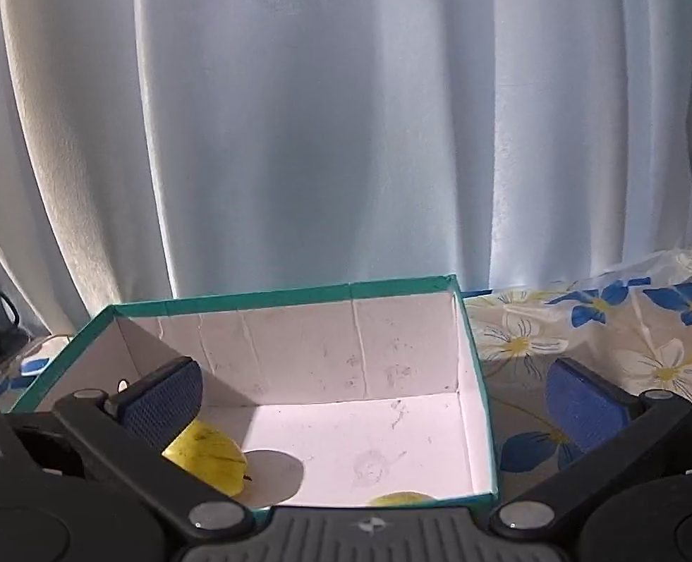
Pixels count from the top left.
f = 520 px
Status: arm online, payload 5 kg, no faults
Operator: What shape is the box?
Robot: Rectangular, with an open top
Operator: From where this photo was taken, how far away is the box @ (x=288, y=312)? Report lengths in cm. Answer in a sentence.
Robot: It's about 39.9 centimeters away.
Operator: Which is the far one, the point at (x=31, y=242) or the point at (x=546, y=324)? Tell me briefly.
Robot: The point at (x=31, y=242), I'd say.
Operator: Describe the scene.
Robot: A gripper with blue pads reaches toward an open white box with a teal rim, which holds a yellow object on the left and another partly hidden one near the front edge. The box sits on a floral-patterned cloth under what looks like clear plastic. Pale blue-grey curtains hang behind it.
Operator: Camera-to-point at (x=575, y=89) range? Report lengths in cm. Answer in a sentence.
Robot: That's 44.3 centimeters.
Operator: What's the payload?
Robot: 5 kg
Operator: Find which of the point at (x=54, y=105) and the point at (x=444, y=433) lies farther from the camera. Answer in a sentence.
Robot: The point at (x=54, y=105) is more distant.
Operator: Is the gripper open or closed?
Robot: It's open
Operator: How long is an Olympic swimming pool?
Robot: An Olympic swimming pool is 50 metres long.
